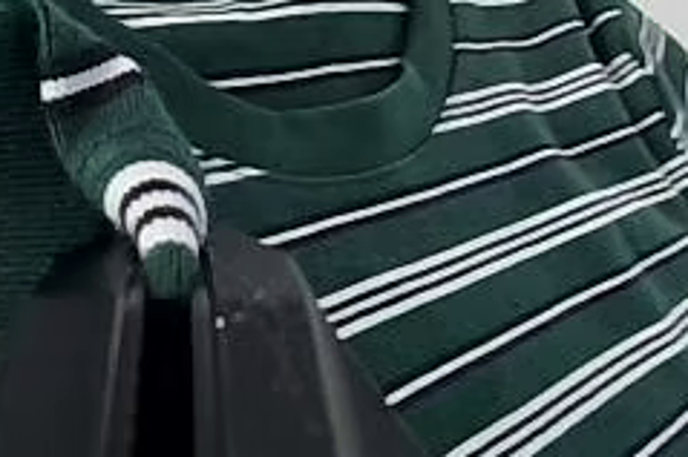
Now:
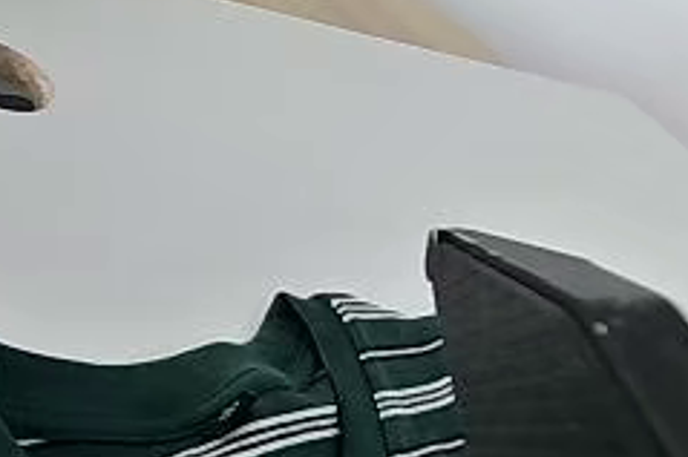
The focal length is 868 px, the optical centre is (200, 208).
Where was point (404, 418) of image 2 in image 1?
[476, 8]
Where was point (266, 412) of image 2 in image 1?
out of view
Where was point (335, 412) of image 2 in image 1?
out of view
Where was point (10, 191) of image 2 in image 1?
out of view
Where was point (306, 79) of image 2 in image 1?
out of view
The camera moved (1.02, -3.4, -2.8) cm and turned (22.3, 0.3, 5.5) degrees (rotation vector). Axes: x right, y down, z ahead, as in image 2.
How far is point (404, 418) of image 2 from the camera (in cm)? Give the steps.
Same point in image 1: (476, 8)
Lens distortion: small
Without the rotation = (476, 8) rotated by (-22.3, -0.3, -5.5) degrees = (462, 325)
Shift in y = 325 - 418 = -93 px
Pixels from centre = 325 - 208 = 117 px
Depth = (focal length · move down - pixels from centre · move ahead) / shift = (868 · (-3.4) - 117 · (-2.8)) / (-93) = (-2951.2 - (-327.6)) / (-93) = -2623.6 / (-93) = 28.2 cm
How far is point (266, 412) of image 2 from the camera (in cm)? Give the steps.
Same point in image 1: out of view, so can't triangulate
Depth by eye ≈ 24.2 cm
